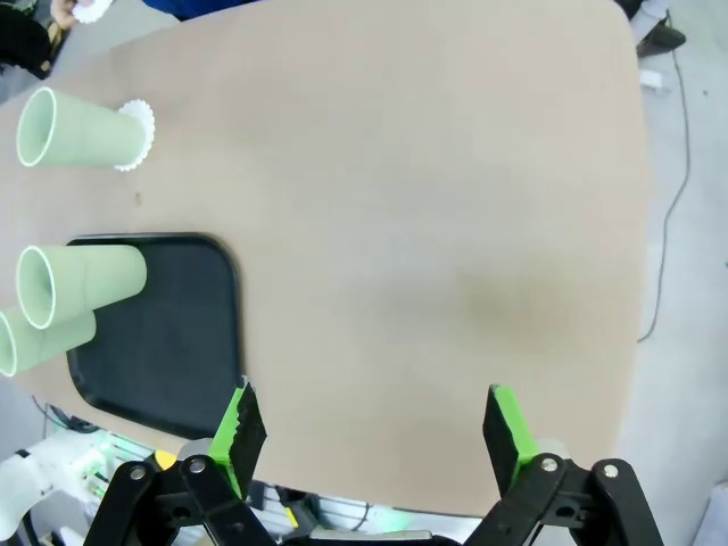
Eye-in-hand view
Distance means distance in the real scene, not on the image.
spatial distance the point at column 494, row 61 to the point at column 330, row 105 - 0.174 metres
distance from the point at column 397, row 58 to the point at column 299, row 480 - 0.497 metres
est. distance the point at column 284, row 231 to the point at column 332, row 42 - 0.213 metres
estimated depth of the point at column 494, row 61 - 0.357 metres
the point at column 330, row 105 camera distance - 0.400 metres
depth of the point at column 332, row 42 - 0.389 metres
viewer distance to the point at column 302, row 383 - 0.449 metres
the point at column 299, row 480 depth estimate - 0.471 metres
